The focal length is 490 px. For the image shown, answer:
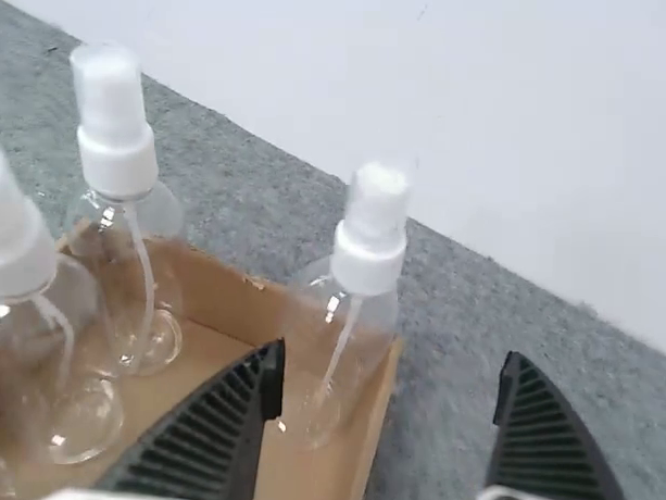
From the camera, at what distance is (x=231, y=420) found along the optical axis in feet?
0.315

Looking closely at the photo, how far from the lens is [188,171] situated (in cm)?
35.9

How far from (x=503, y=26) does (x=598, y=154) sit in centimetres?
9.3

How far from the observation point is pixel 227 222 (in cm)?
33.8

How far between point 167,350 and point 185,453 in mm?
196

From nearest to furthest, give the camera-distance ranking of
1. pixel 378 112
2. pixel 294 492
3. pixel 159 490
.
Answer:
pixel 159 490, pixel 294 492, pixel 378 112

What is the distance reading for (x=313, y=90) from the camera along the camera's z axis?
0.350 metres

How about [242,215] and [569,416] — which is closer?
[569,416]

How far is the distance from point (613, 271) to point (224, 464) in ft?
1.038

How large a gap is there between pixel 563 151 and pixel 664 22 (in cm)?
8.1

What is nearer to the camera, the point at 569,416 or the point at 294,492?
the point at 569,416

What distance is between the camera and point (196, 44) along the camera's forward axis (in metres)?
0.368

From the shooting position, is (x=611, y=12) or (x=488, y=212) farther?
(x=488, y=212)

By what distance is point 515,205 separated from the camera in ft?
1.095

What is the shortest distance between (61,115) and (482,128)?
296 millimetres

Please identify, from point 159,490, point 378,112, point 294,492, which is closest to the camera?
point 159,490

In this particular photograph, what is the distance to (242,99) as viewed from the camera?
1.247 feet

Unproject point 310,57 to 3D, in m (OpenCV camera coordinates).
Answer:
(-0.016, -0.131, 0.336)

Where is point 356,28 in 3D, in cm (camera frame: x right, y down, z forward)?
(1.5, -13.8, 31.0)

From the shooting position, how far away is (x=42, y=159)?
0.325 metres

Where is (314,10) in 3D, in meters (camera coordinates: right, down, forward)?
(-0.012, -0.153, 0.315)

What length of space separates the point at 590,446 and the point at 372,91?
0.927ft

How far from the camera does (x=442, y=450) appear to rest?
10.44 inches
